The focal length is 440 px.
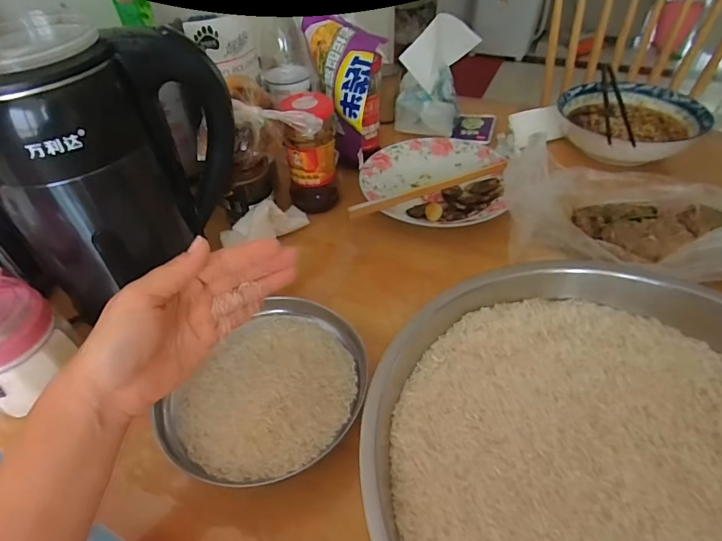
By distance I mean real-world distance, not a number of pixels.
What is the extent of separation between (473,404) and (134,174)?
336 mm

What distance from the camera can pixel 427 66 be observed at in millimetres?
625

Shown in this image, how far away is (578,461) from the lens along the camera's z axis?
302mm

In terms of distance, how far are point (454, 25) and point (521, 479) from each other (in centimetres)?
60.3

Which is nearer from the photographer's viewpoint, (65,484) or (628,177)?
(65,484)

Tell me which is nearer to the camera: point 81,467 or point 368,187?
point 81,467

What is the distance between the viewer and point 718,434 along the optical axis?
30.2 cm

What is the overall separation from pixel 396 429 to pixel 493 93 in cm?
219.8

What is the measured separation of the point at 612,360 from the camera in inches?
13.02

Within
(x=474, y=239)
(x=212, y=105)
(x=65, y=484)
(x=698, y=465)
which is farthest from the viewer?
(x=474, y=239)

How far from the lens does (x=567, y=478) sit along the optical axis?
0.958ft

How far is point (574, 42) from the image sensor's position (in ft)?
3.503

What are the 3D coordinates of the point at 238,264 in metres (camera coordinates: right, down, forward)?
(-0.086, -0.004, 0.303)

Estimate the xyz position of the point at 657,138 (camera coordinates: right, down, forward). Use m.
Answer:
(0.371, -0.167, 0.584)

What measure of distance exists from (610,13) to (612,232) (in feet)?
2.703

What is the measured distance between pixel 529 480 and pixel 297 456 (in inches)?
6.06

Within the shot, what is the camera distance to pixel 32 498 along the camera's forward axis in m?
0.221

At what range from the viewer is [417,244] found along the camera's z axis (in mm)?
531

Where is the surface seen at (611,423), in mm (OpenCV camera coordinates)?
(171, 106, 319)

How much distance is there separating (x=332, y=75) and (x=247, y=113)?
0.145 metres

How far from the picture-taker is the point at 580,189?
512mm

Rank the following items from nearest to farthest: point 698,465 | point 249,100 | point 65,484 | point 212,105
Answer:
1. point 65,484
2. point 698,465
3. point 212,105
4. point 249,100

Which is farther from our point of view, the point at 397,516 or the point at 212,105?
the point at 212,105
